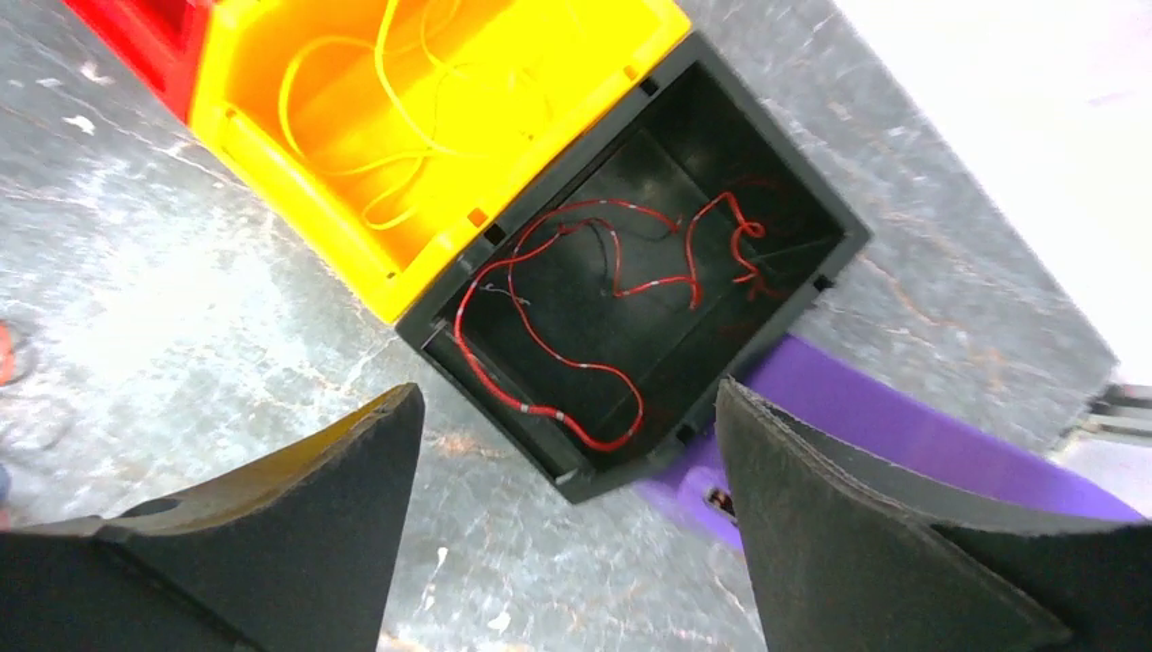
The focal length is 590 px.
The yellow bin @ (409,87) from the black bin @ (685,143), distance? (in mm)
143mm
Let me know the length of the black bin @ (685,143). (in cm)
18.2cm
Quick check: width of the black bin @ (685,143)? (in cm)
11.6cm
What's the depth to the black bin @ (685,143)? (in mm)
302mm
